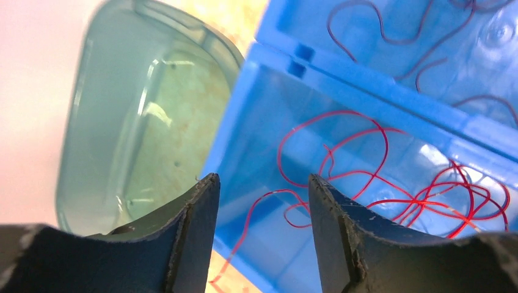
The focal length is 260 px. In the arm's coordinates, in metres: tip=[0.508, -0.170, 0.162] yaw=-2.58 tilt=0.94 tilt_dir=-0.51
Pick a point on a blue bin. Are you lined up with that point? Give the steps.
Blue bin: pixel (284, 93)
Going straight down, the gripper lands at: (335, 157)
Offset right in the picture: about -0.024 m
Offset up in the picture: about 0.058 m
Picture right, in the arm's axes = (cos(yaw), sin(yaw)) = (cos(-2.58), sin(-2.58)) = (-0.846, -0.533)
Picture up, in the arm's axes = (-sin(yaw), cos(yaw)) = (0.533, -0.846)
Move = offset right * picture right + offset up * picture up = -0.024 * (-0.846, -0.533) + 0.058 * (0.533, -0.846) = (0.051, -0.036) m
Target = tip + move = (0.508, -0.170) + (0.051, -0.036) = (0.559, -0.206) m
Distance to move = sqrt(0.051^2 + (-0.036)^2) = 0.062 m
Lined up (within 0.02 m)? 0.062 >= 0.02, so no
